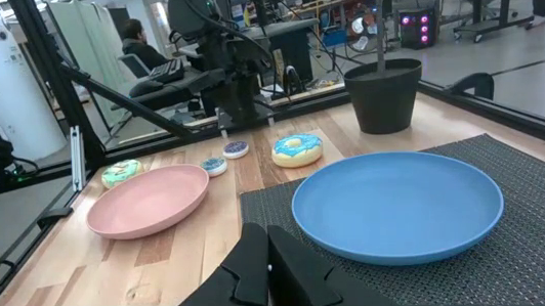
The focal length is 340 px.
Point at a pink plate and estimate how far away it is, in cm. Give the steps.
Position in the image: (154, 200)
Endpoints: (90, 226), (208, 179)
Size in the image = √((208 - 90)² + (226 - 179)²) = 127 px
Actual size ≈ 18.4 cm
Depth = focal length × actual size / size in the image = 340 × 18.4 / 127 = 49.3 cm
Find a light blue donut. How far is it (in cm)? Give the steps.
Position in the image: (310, 141)
Endpoints: (275, 151), (317, 137)
Size in the image = √((317 - 275)² + (151 - 137)²) = 44 px
Actual size ≈ 7.1 cm
Depth = focal length × actual size / size in the image = 340 × 7.1 / 44 = 54.9 cm
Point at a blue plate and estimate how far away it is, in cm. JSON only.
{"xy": [392, 208], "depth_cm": 36.1}
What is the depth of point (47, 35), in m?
0.677
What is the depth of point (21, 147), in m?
3.318
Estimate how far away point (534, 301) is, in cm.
24.3
